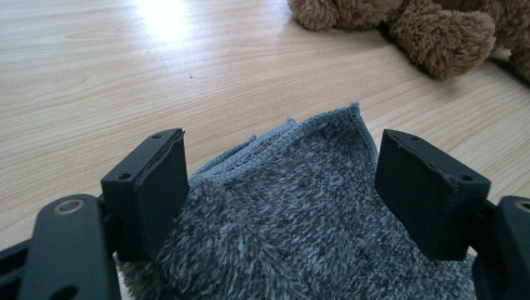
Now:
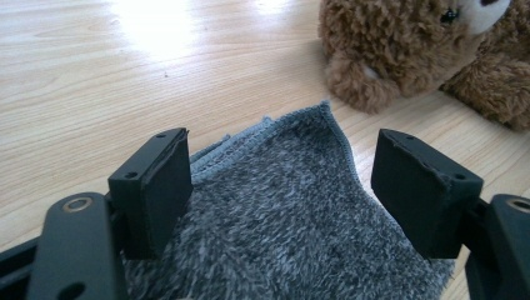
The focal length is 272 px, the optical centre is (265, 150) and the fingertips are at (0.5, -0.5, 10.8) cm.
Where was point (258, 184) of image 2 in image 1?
[286, 184]
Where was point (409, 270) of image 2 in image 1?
[439, 274]
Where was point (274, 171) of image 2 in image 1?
[302, 172]
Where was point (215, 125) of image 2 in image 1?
[240, 126]
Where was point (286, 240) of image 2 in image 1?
[317, 240]
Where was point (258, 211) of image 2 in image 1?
[287, 211]
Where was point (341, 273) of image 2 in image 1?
[371, 274]
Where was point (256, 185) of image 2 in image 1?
[285, 185]
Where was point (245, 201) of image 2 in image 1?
[274, 201]
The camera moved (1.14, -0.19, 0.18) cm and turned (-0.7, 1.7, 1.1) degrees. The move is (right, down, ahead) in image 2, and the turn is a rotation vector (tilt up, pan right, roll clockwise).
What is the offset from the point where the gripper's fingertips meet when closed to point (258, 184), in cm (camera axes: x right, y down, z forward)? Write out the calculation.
Same point in image 1: (286, 184)
Lens distortion: small
Without the rotation = (286, 184) rotated by (0.7, -1.7, -1.1) degrees = (278, 180)
Disparity in x = 278 − 258 = 20 px
Pixels from centre = 278 − 265 = 13 px
Depth = (focal length × move right − pixels from centre × move ahead) / disparity = (272 × 1.14 − 13 × 0.18) / 20 = (310.08 − 2.34) / 20 = 307.74 / 20 = 15.4 cm
Right of the camera = (x − centre x) × depth / focal length = (258 − 265) × 15.4 / 272 = -0.4 cm
Down from the camera = (y − centre y) × depth / focal length = (184 − 150) × 15.4 / 272 = 1.9 cm
From the fingertips = (right, down, depth) − fingertips = (-0.4, 1.9, 15.4) − (0.5, -0.5, 10.8) = (-0.9, 2.4, 4.6) cm
Would the fingertips close on that exact spot? no
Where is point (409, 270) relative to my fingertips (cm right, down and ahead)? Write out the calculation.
Same point in image 1: (439, 274)
Lens distortion: small
Without the rotation = (439, 274) rotated by (0.7, -1.7, -1.1) degrees = (429, 265)
Disparity in x = 429 − 409 = 20 px
Pixels from centre = 429 − 265 = 164 px
Depth = (focal length × move right − pixels from centre × move ahead) / disparity = (272 × 1.14 − 164 × 0.18) / 20 = (310.08 − 29.52) / 20 = 280.56 / 20 = 14.0 cm
Right of the camera ≈ 7.5 cm
Down from the camera ≈ 6.3 cm
From the fingertips = (right, down, depth) − fingertips = (7.5, 6.3, 14.0) − (0.5, -0.5, 10.8) = (7.0, 6.8, 3.2) cm
Would the fingertips close on that exact spot? no
